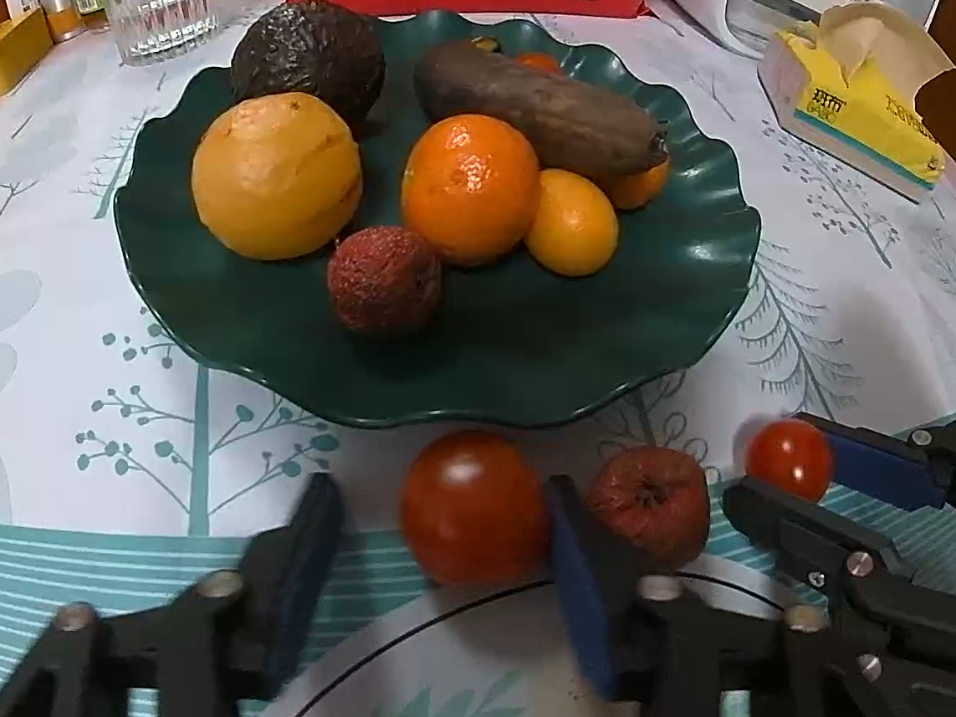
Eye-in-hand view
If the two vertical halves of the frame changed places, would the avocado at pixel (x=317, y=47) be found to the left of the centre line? no
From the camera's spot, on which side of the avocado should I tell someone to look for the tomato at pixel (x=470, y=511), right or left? right
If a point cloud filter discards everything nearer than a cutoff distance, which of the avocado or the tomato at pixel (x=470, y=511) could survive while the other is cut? the avocado
